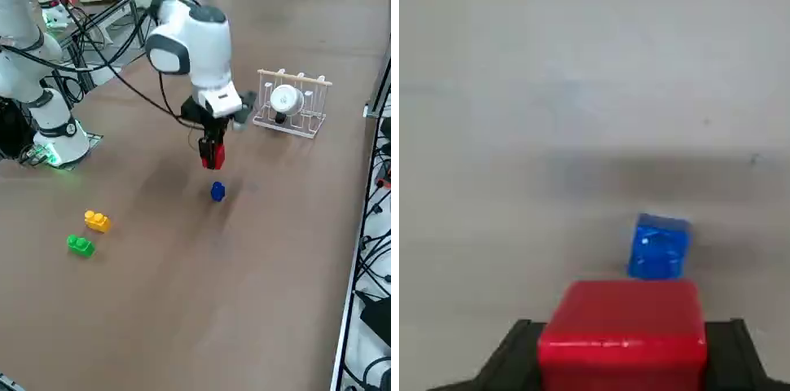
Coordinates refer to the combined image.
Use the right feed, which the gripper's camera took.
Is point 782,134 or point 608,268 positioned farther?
point 608,268

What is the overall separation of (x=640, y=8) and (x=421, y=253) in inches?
8.26

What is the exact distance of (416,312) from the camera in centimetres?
31.8

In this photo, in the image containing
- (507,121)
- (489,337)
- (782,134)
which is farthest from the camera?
(489,337)

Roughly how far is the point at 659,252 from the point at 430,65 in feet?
0.591

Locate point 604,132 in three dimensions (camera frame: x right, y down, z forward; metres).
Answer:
(0.007, -0.039, 0.280)

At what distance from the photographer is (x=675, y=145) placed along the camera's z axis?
275 mm

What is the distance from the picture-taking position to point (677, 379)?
0.117 meters

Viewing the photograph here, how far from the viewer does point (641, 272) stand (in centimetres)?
25.9

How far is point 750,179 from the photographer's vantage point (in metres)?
0.271

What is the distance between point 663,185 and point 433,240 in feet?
0.507

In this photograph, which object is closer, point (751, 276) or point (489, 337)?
point (751, 276)

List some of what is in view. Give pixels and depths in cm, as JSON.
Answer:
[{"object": "small wooden cube", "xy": [621, 369], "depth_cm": 11.8}]

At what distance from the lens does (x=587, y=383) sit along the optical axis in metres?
0.120

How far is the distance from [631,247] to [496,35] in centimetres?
15.5

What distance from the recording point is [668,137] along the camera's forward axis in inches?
10.82

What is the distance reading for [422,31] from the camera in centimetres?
28.7

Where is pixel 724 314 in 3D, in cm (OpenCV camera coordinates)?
(8.7, 7.9, 28.8)
